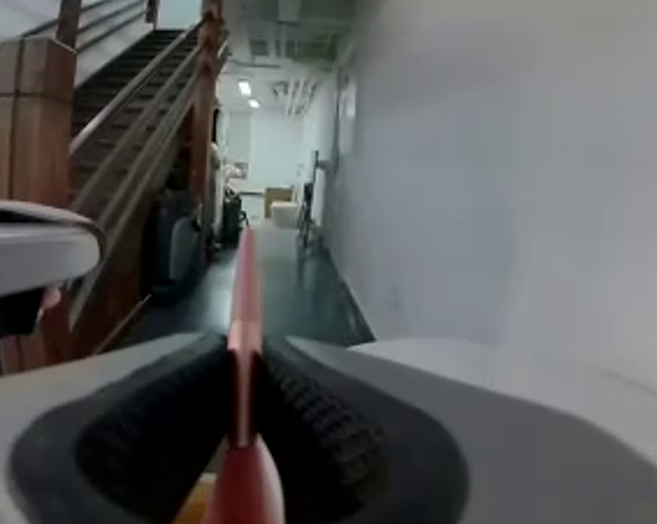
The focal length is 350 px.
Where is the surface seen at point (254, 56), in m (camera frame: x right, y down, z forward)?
(-0.839, -2.486, 3.699)

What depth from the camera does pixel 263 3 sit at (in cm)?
300.7

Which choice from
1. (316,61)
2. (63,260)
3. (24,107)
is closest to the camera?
(63,260)

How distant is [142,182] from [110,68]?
2532 mm

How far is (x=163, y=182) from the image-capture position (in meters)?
2.160

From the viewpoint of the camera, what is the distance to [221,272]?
10.171 feet

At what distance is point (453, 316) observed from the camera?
1265 millimetres

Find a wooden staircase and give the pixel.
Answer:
(105, 144)

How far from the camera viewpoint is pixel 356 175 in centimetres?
291.4

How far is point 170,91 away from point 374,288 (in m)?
1.744

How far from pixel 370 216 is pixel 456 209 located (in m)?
1.187

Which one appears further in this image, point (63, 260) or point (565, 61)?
point (565, 61)

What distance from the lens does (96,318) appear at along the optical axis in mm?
1483

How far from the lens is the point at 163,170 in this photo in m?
2.127

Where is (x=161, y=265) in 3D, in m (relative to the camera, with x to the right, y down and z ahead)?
(-1.058, 0.061, 2.113)

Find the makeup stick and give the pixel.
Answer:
(240, 281)

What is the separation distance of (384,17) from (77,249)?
252.8 centimetres

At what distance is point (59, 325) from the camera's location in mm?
884

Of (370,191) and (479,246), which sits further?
(370,191)
